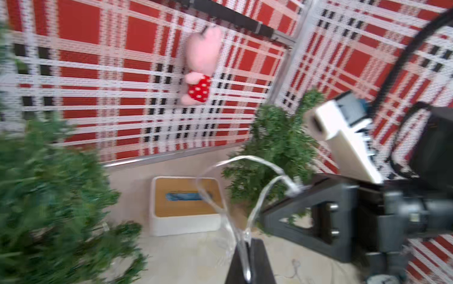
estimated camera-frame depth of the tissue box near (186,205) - 0.510 m.
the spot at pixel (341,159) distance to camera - 0.197 m.
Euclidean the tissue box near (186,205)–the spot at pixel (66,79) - 0.371 m.
